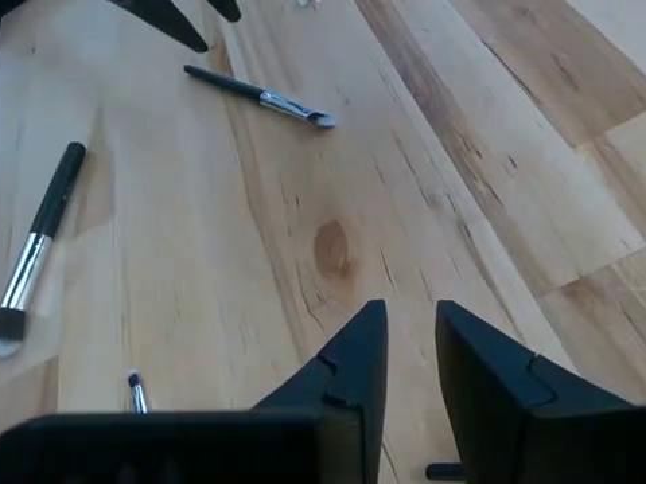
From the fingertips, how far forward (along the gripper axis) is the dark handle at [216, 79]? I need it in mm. 196 mm
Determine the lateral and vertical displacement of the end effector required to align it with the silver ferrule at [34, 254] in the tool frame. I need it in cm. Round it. Left: 21 cm; down: 4 cm
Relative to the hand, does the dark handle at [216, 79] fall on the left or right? Left
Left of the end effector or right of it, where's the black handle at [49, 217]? Left
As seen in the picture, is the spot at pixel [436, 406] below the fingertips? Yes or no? Yes
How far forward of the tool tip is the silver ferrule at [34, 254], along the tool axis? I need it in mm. 139 mm
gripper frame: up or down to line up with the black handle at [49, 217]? Down
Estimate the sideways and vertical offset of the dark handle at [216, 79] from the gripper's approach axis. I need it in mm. Left: 112 mm; up: 55 mm
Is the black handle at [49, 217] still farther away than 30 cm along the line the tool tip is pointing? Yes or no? No
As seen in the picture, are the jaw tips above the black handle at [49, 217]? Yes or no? No
